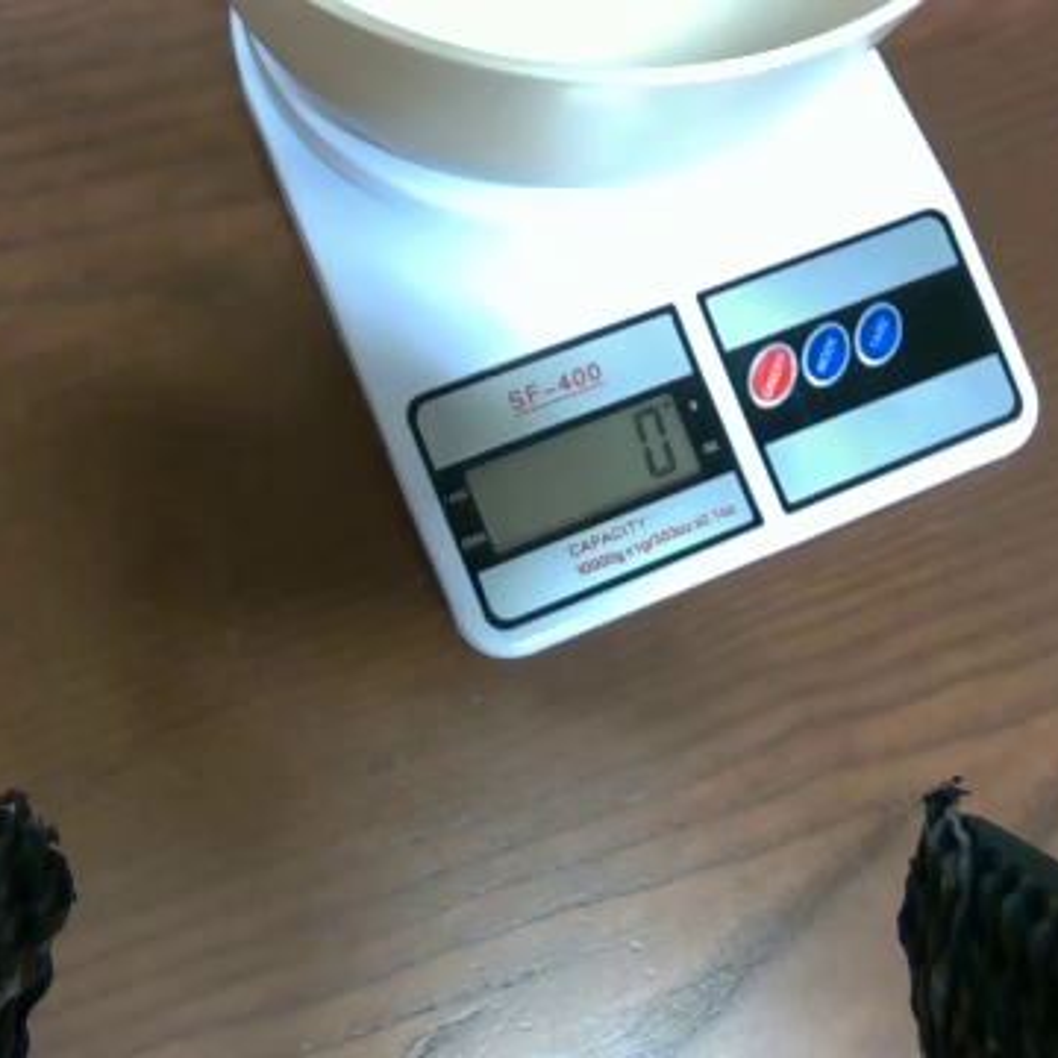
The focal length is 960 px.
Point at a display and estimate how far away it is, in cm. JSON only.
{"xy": [618, 456], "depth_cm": 21.7}
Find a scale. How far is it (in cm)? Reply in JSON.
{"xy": [683, 357], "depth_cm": 22.1}
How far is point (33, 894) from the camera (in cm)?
9.6
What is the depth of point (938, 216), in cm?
23.1
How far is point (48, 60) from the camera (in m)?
0.248
